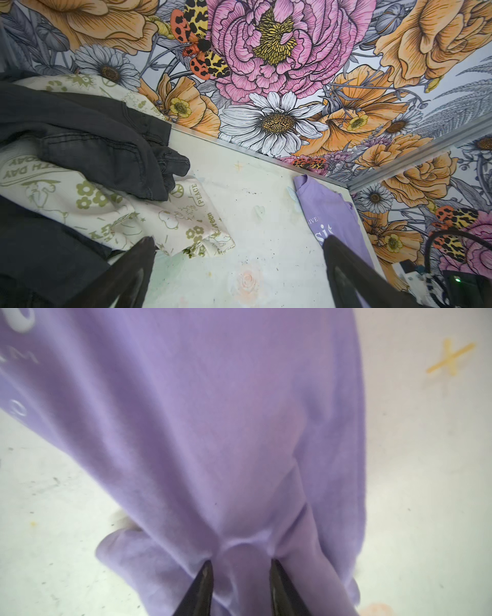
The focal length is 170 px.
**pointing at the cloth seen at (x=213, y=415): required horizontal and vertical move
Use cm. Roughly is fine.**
1 cm to the left, 7 cm up

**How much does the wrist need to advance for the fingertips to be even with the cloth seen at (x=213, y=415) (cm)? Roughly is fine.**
4 cm

